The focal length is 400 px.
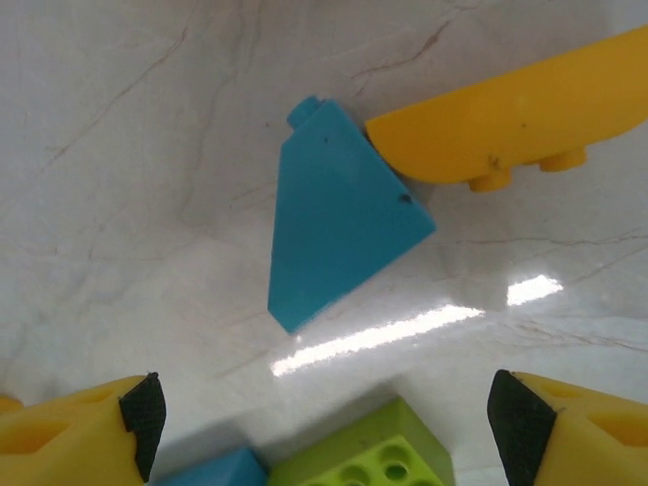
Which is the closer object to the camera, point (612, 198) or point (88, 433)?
point (88, 433)

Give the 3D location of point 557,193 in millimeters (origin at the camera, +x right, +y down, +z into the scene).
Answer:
(68, -15, 113)

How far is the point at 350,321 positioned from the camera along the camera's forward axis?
136 millimetres

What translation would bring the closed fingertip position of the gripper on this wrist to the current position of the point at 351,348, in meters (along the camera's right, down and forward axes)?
(0.010, 0.002, 0.047)

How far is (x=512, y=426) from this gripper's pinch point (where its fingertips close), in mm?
40

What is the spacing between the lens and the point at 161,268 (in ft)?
0.472

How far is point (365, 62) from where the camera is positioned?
11.3cm

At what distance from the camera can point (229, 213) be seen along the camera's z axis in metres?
0.133

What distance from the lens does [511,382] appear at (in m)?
0.083

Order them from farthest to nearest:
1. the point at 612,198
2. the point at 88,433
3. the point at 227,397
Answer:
the point at 227,397
the point at 612,198
the point at 88,433

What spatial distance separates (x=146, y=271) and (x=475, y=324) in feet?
0.382

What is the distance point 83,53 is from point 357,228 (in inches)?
4.23

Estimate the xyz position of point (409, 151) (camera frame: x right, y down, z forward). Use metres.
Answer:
(0.020, -0.021, 0.088)

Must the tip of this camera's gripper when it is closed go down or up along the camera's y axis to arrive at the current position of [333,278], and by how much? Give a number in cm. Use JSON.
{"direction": "up", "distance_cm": 2.6}

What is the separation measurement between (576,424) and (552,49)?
9.2 centimetres

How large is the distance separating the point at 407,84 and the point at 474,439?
0.402ft

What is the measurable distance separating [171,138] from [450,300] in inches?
4.12

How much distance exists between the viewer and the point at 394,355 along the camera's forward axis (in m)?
0.137

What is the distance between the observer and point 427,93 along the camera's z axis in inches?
4.41

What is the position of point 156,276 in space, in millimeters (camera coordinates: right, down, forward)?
(-60, 12, 145)

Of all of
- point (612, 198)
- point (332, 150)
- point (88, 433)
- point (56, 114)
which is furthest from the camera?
point (56, 114)

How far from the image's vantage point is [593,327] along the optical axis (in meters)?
0.122

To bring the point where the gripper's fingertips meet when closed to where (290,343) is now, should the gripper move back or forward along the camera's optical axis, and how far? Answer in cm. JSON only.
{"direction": "forward", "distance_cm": 5.0}

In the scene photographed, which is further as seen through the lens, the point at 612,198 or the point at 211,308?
the point at 211,308

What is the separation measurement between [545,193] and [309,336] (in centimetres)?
8.8

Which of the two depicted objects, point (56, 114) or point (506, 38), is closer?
point (506, 38)

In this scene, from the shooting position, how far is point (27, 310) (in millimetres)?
161
